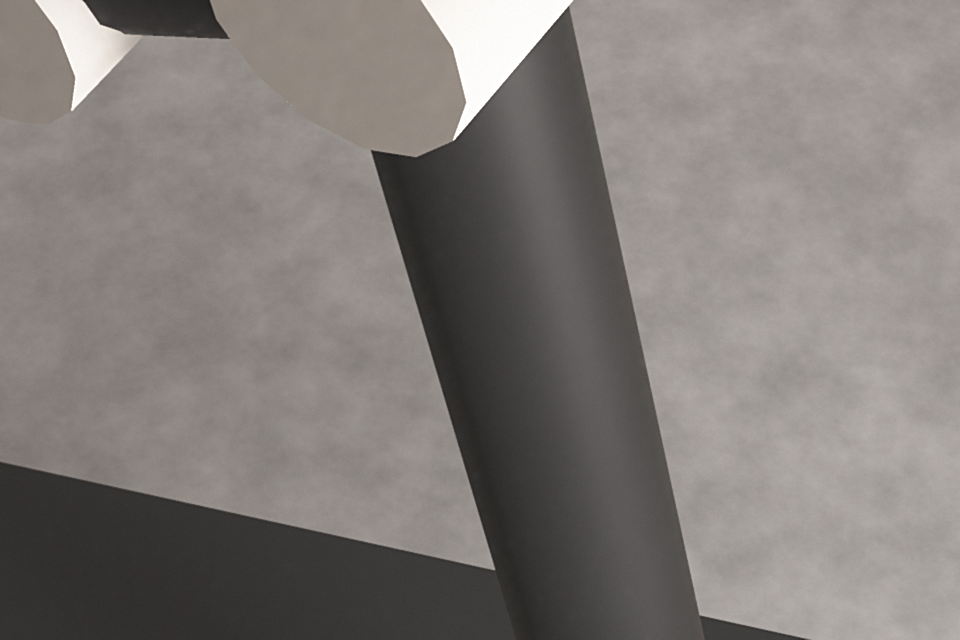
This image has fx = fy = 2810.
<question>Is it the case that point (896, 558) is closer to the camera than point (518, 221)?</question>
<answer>no</answer>
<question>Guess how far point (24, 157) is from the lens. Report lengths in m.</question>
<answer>around 2.61 m</answer>
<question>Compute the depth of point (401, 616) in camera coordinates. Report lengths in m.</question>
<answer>around 1.28 m</answer>
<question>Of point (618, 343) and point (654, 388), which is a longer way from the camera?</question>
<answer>point (654, 388)</answer>
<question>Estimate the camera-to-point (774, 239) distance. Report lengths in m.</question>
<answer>around 2.56 m</answer>
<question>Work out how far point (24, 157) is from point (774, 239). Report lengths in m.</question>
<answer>around 0.70 m</answer>
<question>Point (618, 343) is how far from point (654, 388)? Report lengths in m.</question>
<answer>around 1.68 m</answer>
